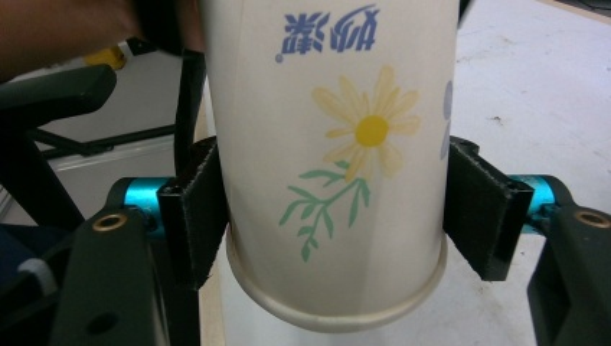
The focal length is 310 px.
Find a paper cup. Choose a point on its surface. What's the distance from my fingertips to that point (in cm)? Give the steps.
Where the fingertips would meet: pixel (329, 190), depth: about 11.2 cm
Paper cup: pixel (332, 69), depth: about 6.4 cm
Forward = object depth - fingertip depth = 6.4 - 11.2 = -4.8 cm
Right of the fingertips: about -0.3 cm
Down from the fingertips: about -2.8 cm
Distance = sqrt(forward^2 + right^2 + down^2) = sqrt((-4.8)^2 + (-0.3)^2 + (-2.8)^2) = 5.6 cm
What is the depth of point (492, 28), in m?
0.418
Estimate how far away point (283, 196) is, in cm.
7.5
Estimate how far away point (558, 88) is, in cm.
30.5
